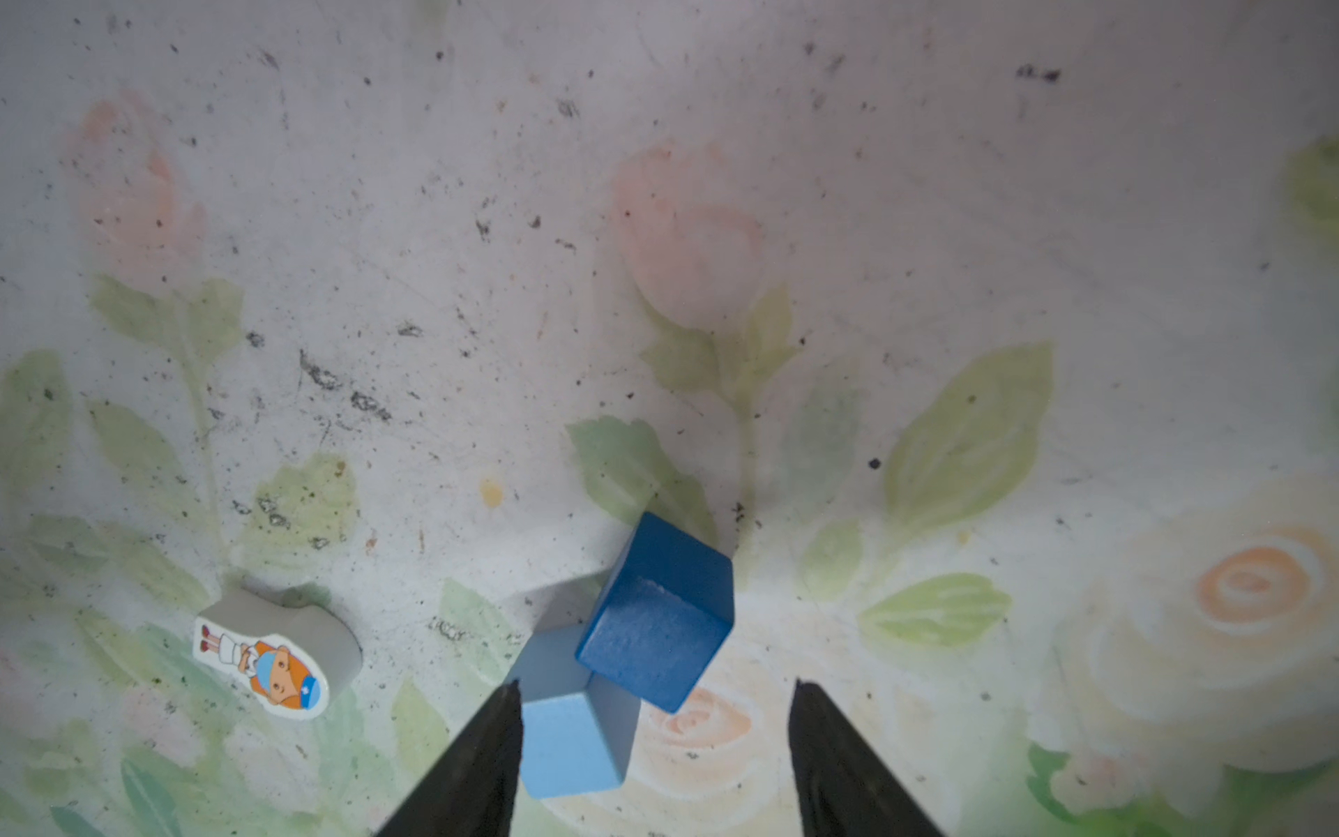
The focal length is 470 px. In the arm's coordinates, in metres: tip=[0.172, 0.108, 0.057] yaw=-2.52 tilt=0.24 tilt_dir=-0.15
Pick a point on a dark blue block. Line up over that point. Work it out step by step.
Dark blue block: pixel (662, 620)
Spot straight below the gripper: (665, 639)
Gap right in the image ≈ -0.002 m
Gap up in the image ≈ 0.005 m
Image right, in the arm's axes = (cos(yaw), sin(yaw)) = (cos(-2.52), sin(-2.52)) = (-0.813, -0.582)
Image up, in the arm's axes = (-sin(yaw), cos(yaw)) = (0.582, -0.813)
Move = gap right × image right + gap up × image up = -0.002 × (-0.813, -0.582) + 0.005 × (0.582, -0.813) = (0.005, -0.003) m
New position = tip + move = (0.172, 0.108) + (0.005, -0.003) = (0.177, 0.105) m
Distance to move = √(0.005² + (-0.003)²) = 0.006 m
Lined up already (within 0.02 m)? 0.006 < 0.02, so yes
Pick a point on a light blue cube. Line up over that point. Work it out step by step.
Light blue cube: pixel (579, 716)
Spot straight below the gripper: (665, 639)
Gap right in the image ≈ -0.023 m
Gap up in the image ≈ -0.025 m
Image right, in the arm's axes = (cos(yaw), sin(yaw)) = (cos(-2.52), sin(-2.52)) = (-0.813, -0.582)
Image up, in the arm's axes = (-sin(yaw), cos(yaw)) = (0.582, -0.813)
Move = gap right × image right + gap up × image up = -0.023 × (-0.813, -0.582) + (-0.025) × (0.582, -0.813) = (0.004, 0.034) m
New position = tip + move = (0.172, 0.108) + (0.004, 0.034) = (0.176, 0.142) m
Distance to move = √(0.004² + 0.034²) = 0.034 m
Lined up already (within 0.02 m)? 0.034 ≥ 0.02, so no
